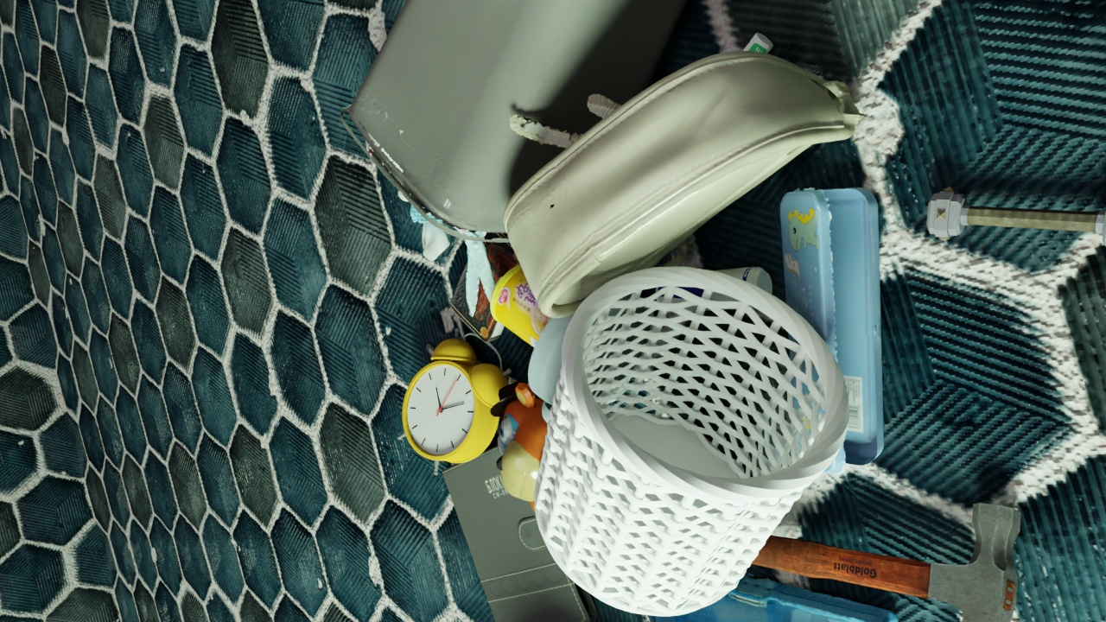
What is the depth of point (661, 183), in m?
0.511
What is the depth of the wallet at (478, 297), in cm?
84.7
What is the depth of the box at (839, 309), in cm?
57.8
